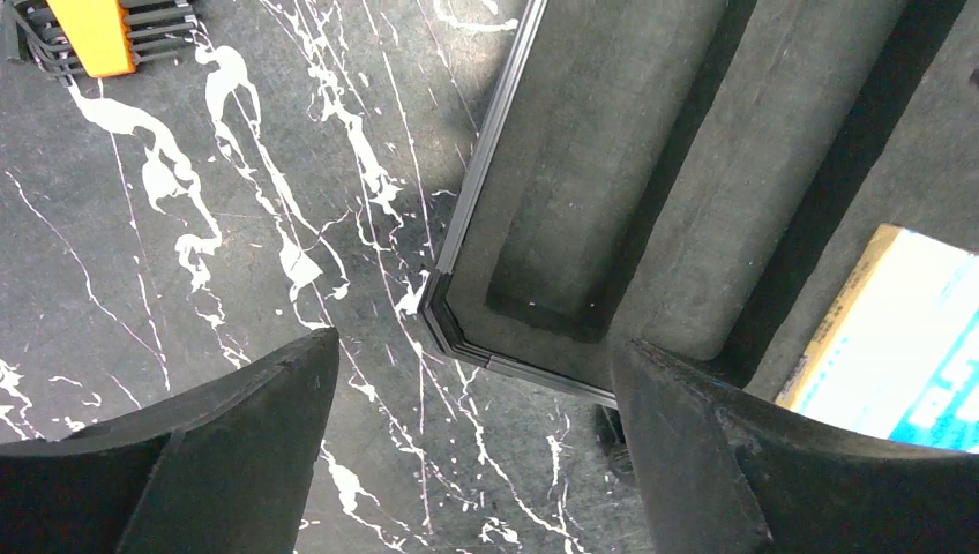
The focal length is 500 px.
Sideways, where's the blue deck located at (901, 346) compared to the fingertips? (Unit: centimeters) Approximately 12.8 cm right.
